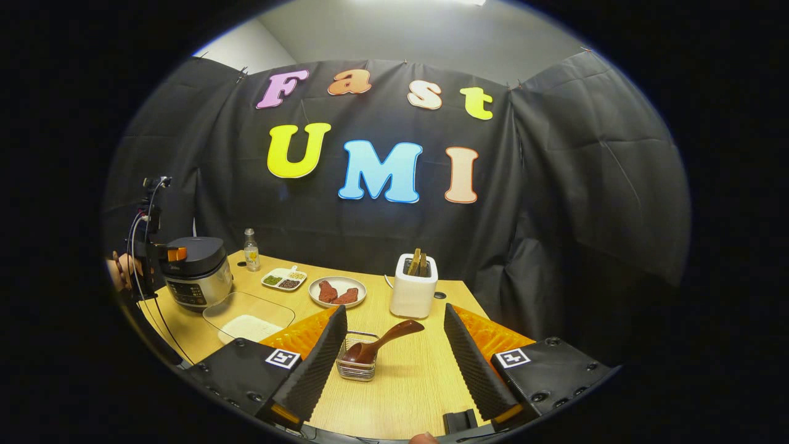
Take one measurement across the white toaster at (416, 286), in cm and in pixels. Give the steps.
Actual size ≈ 11.3 cm
Edges: (393, 283), (434, 289)
Size in pixels = √((434 - 393)² + (289 - 283)²) = 41 px
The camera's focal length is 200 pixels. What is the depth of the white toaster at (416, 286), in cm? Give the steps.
Depth = focal length × actual size / size in pixels = 200 × 11.3 / 41 = 55.1 cm
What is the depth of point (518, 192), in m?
0.842
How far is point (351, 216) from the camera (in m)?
0.865
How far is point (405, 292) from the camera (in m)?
0.514
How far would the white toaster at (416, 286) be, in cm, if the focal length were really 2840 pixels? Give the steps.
Depth = focal length × actual size / size in pixels = 2840 × 11.3 / 41 = 782.7 cm
